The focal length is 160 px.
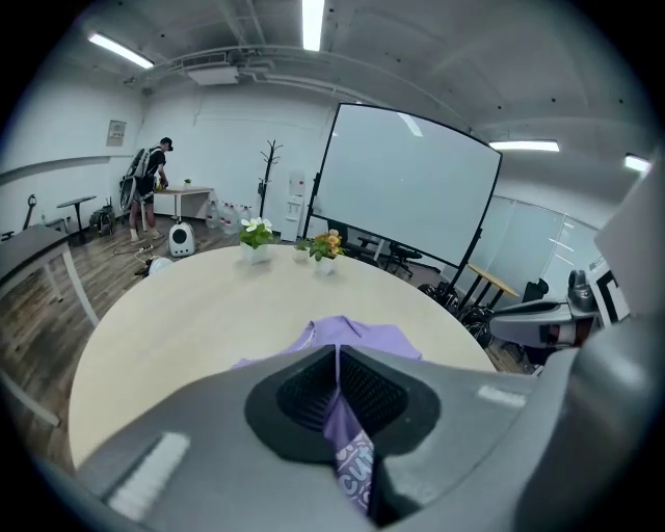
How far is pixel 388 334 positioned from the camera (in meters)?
0.307

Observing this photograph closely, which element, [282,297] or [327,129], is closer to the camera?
[282,297]

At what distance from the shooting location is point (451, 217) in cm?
87.4

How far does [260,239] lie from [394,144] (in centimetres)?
102.2

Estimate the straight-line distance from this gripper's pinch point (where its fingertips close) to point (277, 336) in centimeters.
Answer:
21.3

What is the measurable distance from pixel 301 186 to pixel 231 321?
2808 mm

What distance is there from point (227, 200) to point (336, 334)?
3.339 meters

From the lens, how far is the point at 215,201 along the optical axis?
8.013ft

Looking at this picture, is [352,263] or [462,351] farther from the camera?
[352,263]

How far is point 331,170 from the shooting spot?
1.013 m

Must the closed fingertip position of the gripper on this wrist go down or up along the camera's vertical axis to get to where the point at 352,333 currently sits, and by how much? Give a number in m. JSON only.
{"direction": "down", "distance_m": 0.084}

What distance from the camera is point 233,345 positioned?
0.734ft

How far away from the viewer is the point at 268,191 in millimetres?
2557

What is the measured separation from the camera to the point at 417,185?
88.0cm

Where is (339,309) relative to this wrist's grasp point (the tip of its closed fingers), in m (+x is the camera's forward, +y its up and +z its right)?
(0.287, -0.050, 0.003)

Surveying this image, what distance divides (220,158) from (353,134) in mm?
2810

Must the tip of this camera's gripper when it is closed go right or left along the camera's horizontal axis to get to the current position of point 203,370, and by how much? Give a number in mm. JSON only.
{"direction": "left", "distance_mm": 202}

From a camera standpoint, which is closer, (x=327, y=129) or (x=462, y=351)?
(x=462, y=351)

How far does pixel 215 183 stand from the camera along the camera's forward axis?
7.670 ft

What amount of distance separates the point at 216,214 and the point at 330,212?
8.750 ft

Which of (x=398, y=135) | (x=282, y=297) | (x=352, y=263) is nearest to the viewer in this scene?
(x=282, y=297)

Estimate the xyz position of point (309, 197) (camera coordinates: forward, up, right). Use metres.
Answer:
(2.704, 1.301, -0.469)

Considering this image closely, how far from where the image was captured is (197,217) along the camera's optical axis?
256.4 cm

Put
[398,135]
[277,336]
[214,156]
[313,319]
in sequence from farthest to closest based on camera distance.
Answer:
[214,156] → [398,135] → [313,319] → [277,336]

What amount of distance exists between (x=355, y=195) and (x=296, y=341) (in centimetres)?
102.0

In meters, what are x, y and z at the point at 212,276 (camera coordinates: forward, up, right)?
(0.360, -0.021, -0.329)

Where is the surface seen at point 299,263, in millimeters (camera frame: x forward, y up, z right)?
(571, 21, -129)
